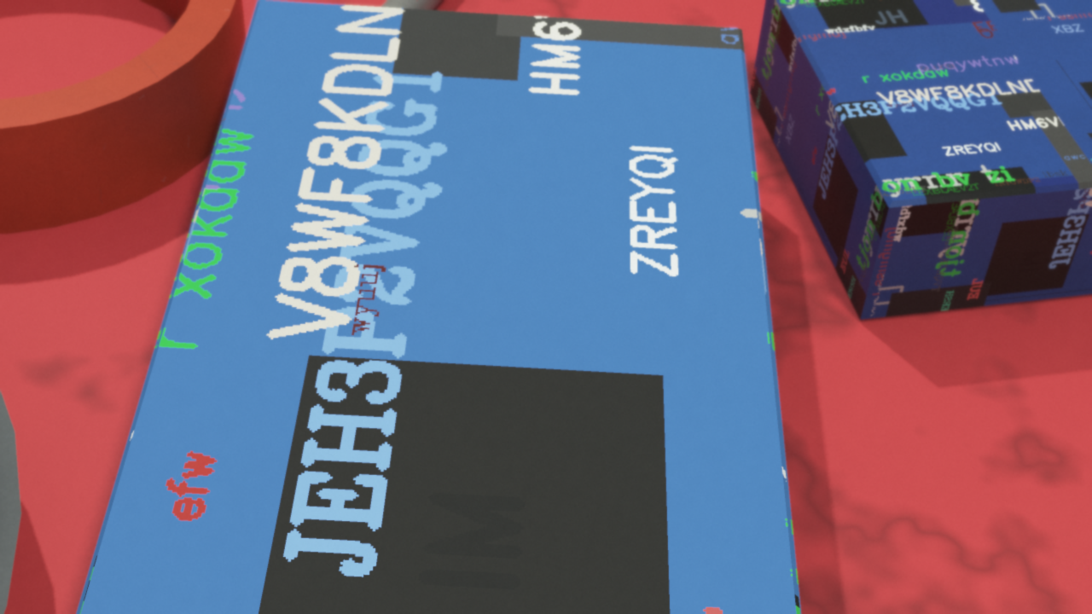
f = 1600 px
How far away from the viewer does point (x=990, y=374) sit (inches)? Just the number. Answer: 11.1
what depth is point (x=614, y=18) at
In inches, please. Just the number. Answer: 14.1
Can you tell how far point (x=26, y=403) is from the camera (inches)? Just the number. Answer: 10.5
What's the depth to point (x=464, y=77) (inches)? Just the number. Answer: 11.0
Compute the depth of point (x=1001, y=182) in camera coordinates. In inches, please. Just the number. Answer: 10.9
